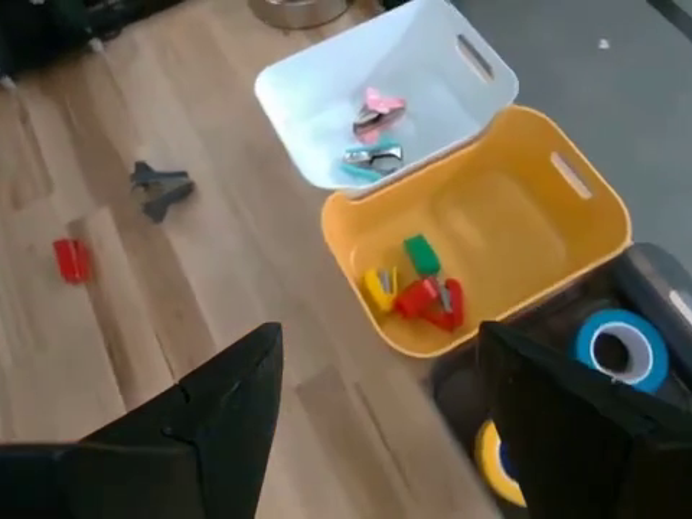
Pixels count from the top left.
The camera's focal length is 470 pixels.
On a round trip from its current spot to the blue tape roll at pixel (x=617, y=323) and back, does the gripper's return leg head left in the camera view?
yes
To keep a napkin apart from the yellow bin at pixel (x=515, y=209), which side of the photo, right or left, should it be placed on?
left
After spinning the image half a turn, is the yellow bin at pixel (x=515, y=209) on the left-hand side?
yes
